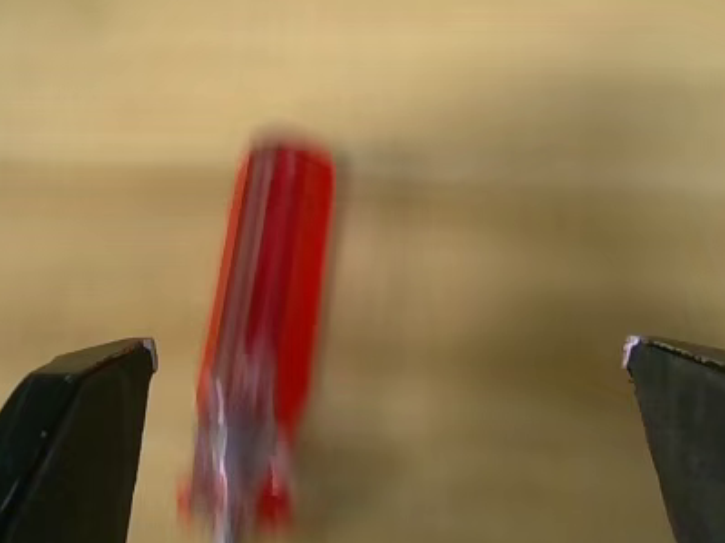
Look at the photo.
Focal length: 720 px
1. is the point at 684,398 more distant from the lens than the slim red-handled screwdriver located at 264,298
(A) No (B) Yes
(A) No
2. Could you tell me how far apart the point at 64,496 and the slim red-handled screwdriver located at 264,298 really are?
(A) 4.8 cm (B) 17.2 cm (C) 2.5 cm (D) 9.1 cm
(D) 9.1 cm
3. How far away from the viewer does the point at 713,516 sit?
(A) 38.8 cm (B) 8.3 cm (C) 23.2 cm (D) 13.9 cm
(B) 8.3 cm
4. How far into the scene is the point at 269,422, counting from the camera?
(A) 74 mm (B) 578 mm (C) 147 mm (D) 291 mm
(C) 147 mm
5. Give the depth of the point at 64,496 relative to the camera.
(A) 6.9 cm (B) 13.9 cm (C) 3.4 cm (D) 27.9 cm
(A) 6.9 cm
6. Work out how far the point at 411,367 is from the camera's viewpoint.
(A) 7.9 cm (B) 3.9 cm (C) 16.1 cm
(C) 16.1 cm
